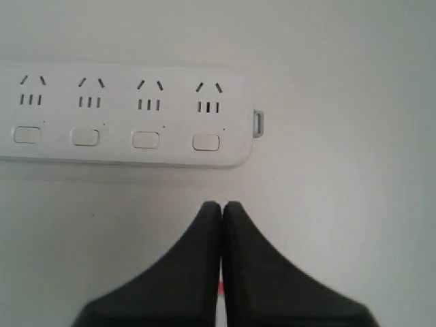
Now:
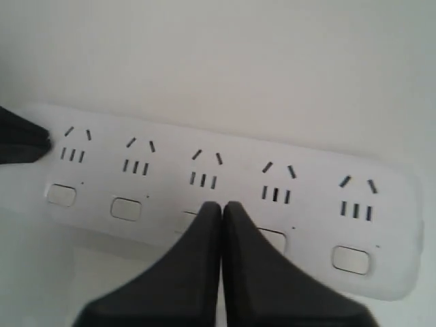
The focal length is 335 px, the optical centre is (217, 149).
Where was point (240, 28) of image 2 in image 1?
out of view
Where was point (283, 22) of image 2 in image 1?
out of view
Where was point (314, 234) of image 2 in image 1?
[179, 129]
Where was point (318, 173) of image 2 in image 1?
[179, 84]
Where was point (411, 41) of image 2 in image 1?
out of view
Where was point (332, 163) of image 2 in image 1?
[189, 75]
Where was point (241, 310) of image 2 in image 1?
on the gripper
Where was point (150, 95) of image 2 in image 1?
[40, 42]
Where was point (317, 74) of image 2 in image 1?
[181, 8]
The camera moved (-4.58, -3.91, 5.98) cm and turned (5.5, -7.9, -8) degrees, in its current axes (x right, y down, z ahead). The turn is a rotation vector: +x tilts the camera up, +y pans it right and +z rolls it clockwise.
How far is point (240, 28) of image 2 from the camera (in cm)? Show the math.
Match in image 1: out of view, so can't triangulate
Depth by eye ≈ 25.7 cm
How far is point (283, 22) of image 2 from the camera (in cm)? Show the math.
Match in image 1: out of view, so can't triangulate
Depth by eye ≈ 25.2 cm
